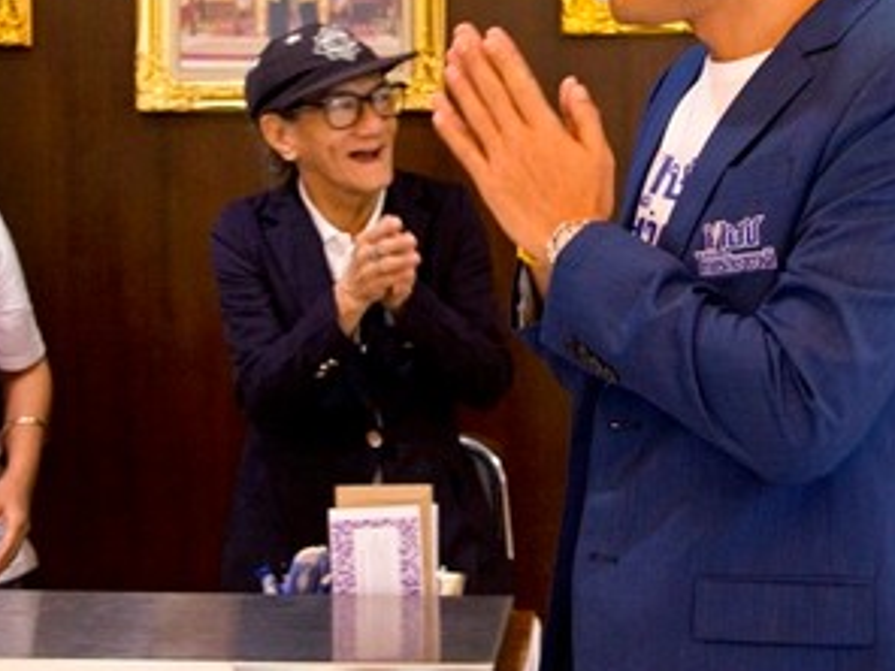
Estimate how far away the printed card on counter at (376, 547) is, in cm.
257.8
